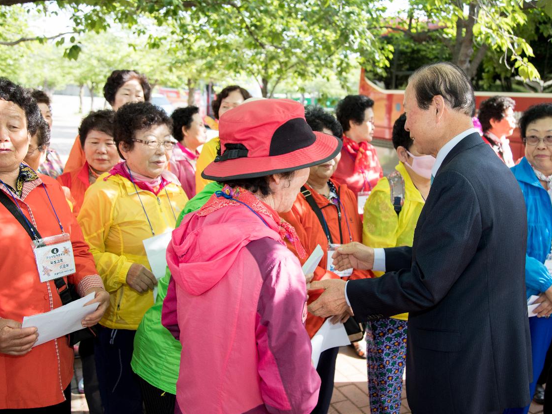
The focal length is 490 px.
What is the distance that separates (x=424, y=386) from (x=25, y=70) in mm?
41258

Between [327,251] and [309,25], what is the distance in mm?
5331

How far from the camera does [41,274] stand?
2.34 metres

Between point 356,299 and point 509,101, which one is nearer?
point 356,299

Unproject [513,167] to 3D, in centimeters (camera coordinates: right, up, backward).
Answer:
(165, 28, -340)

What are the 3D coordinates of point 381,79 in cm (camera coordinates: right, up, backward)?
(289, 348, -1335)

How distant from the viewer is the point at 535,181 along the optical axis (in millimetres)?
3153

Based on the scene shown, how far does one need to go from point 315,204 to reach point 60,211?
1.45m

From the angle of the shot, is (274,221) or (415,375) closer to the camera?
(274,221)

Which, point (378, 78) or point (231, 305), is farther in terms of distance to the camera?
point (378, 78)

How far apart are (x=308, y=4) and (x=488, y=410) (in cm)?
635

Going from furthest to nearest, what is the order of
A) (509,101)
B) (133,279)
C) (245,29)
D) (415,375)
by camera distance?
(245,29) > (509,101) > (133,279) > (415,375)

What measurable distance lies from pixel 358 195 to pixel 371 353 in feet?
3.80

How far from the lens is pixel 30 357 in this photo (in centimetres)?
233

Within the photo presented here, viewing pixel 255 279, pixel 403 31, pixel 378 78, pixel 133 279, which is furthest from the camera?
pixel 378 78

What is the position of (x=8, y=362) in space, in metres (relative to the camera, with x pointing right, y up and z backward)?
(-1.23, -0.72, -2.29)

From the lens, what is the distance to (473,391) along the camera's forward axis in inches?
78.7

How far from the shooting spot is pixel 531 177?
318 centimetres

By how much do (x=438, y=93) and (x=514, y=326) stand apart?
1.03m

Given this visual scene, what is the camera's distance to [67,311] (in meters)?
2.27

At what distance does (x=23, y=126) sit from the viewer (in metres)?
2.43

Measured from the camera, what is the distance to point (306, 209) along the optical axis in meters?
2.95

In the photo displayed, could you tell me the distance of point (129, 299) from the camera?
2.94 m
